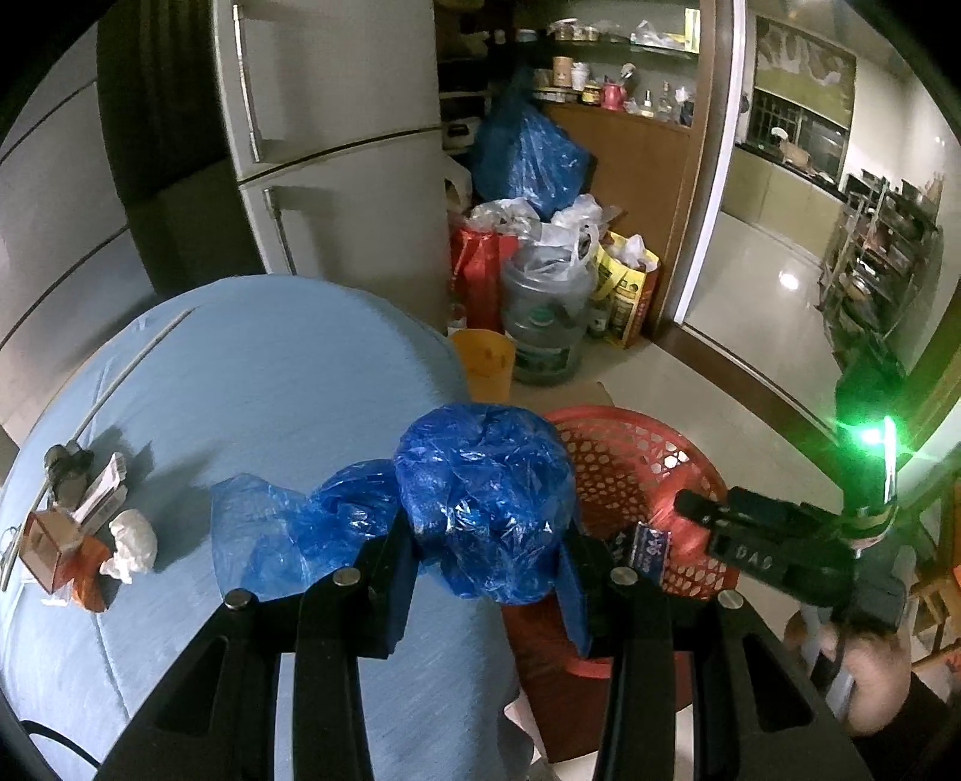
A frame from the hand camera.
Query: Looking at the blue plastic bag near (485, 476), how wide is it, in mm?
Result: 51 mm
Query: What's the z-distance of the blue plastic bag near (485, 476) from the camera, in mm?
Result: 105 mm
